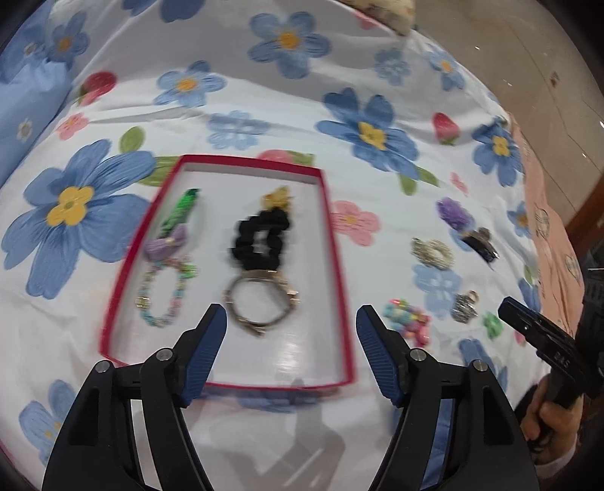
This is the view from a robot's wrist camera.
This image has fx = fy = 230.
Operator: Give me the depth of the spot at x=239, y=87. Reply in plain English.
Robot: It's 389 mm away.
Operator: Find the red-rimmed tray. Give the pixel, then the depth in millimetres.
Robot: x=335, y=264, 238 mm
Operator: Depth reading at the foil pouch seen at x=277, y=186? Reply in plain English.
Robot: This image doesn't seem to have a foil pouch in it.
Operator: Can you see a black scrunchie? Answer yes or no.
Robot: yes
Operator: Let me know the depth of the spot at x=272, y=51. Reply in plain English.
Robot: 351 mm or so.
